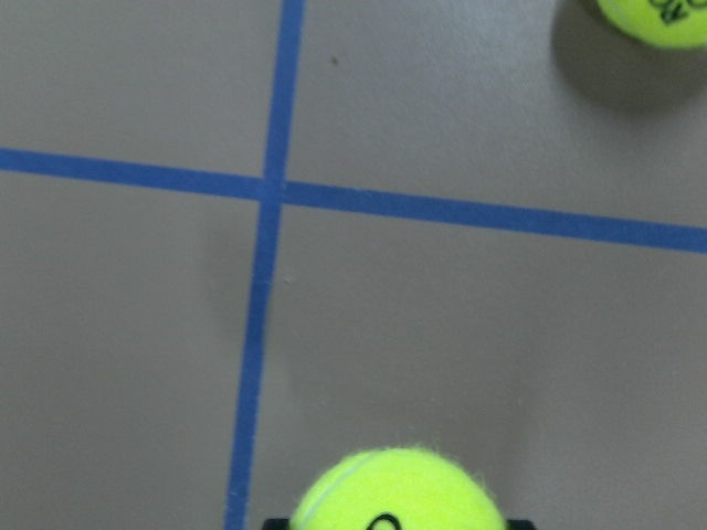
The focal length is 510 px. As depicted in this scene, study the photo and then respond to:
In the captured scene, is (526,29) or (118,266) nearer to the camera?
(526,29)

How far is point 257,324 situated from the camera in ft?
0.737

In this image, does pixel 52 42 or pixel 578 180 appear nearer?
pixel 578 180

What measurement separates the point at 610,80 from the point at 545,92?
0.086 feet

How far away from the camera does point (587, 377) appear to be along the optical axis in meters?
0.211

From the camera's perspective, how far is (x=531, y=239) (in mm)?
212

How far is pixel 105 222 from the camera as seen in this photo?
0.758 ft

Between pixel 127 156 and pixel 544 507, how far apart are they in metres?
0.237

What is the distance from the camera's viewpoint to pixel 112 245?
23.1 centimetres

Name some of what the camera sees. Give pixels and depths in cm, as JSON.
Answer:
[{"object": "yellow tennis ball", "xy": [403, 490], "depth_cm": 13.5}]

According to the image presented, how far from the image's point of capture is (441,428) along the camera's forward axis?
21.8 cm

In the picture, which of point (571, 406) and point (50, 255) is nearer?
point (571, 406)

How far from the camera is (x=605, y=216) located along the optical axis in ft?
0.686

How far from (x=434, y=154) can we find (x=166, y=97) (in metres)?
0.121

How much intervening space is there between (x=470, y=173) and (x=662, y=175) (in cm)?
7.7

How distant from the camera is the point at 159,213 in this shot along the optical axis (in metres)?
0.228

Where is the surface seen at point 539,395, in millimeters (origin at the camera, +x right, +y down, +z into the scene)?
(78, 56, 213)

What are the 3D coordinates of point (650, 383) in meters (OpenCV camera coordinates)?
(0.122, 0.050, 0.209)
